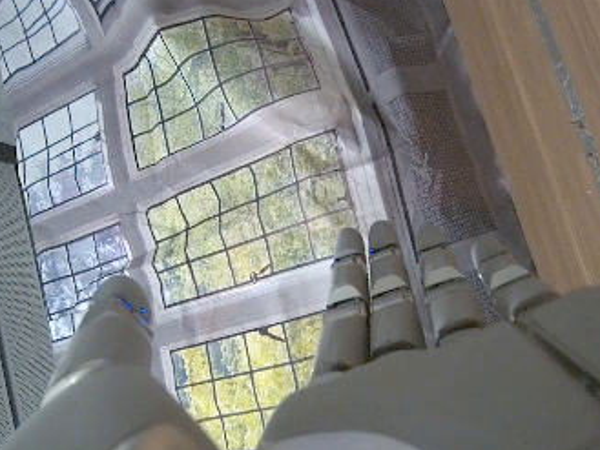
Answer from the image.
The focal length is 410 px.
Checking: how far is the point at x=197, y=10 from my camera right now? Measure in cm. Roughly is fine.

About 68 cm

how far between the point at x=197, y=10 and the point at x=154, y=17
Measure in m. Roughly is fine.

About 0.07 m

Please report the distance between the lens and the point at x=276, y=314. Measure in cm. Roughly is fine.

About 59 cm

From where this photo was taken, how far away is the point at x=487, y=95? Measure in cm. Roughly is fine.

About 53 cm

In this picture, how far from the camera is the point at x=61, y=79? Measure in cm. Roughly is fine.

About 82 cm

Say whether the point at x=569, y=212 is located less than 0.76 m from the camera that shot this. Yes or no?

Yes

